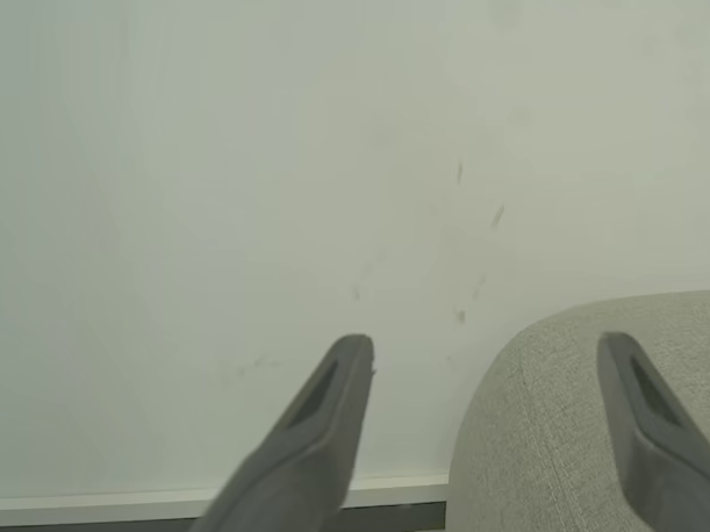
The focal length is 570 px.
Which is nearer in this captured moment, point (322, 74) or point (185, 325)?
point (322, 74)

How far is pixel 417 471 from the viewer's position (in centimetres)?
54.7

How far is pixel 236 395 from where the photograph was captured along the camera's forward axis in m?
0.53

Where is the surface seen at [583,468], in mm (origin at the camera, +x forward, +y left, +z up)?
(205, -88, -80)

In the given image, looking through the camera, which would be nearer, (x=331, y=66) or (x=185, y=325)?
(x=331, y=66)

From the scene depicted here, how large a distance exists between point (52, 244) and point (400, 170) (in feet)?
0.89

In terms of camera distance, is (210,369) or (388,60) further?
(210,369)

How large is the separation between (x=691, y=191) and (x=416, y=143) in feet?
0.75

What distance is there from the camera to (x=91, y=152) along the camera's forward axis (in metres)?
0.47

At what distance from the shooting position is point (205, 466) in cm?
56.4

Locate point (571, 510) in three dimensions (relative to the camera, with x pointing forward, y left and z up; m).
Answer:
(0.193, -0.079, -0.091)

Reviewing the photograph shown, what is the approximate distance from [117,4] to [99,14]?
0.048 ft

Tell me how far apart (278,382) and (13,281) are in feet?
0.70

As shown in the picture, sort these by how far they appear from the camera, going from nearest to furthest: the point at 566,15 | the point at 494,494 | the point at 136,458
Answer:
the point at 494,494, the point at 566,15, the point at 136,458

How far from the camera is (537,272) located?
1.525 feet

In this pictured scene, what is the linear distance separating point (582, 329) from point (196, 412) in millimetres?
373

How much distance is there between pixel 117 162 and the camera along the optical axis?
1.556ft

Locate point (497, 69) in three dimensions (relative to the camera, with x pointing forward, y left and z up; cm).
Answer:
(41.9, -10.4, 14.4)

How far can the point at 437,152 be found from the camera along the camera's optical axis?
444 millimetres

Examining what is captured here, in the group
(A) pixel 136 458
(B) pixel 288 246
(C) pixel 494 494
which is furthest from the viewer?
(A) pixel 136 458

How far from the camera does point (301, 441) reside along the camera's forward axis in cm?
9.1

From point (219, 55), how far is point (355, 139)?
0.340 feet

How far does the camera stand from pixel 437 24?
0.41 m
